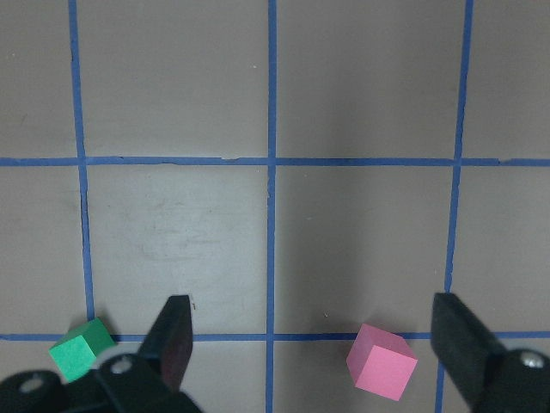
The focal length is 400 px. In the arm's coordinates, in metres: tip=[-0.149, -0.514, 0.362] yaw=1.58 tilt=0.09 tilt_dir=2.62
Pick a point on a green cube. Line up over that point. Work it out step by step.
Green cube: pixel (82, 348)
Going straight down, the gripper lands at: (284, 200)
Error right in the picture ≈ -0.250 m
Error up in the picture ≈ -0.172 m
Picture right, in the arm's axes = (cos(yaw), sin(yaw)) = (cos(1.58), sin(1.58)) = (-0.009, 1.000)
Picture up, in the arm's axes = (-sin(yaw), cos(yaw)) = (-1.000, -0.009)
Move = error right * picture right + error up * picture up = -0.250 * (-0.009, 1.000) + (-0.172) * (-1.000, -0.009) = (0.174, -0.248) m
Target = tip + move = (-0.149, -0.514) + (0.174, -0.248) = (0.025, -0.762) m
Length of the move = sqrt(0.174^2 + (-0.248)^2) = 0.303 m
Lined up before the move (within 0.02 m)? 0.303 >= 0.02, so no
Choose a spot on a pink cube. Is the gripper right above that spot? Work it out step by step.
Pink cube: pixel (381, 360)
Going straight down, the gripper lands at: (284, 200)
Error right in the picture ≈ 0.114 m
Error up in the picture ≈ -0.192 m
Picture right, in the arm's axes = (cos(yaw), sin(yaw)) = (cos(1.58), sin(1.58)) = (-0.009, 1.000)
Picture up, in the arm's axes = (-sin(yaw), cos(yaw)) = (-1.000, -0.009)
Move = error right * picture right + error up * picture up = 0.114 * (-0.009, 1.000) + (-0.192) * (-1.000, -0.009) = (0.191, 0.116) m
Target = tip + move = (-0.149, -0.514) + (0.191, 0.116) = (0.042, -0.398) m
Length of the move = sqrt(0.191^2 + 0.116^2) = 0.223 m
Lined up (within 0.02 m)? 0.223 >= 0.02, so no
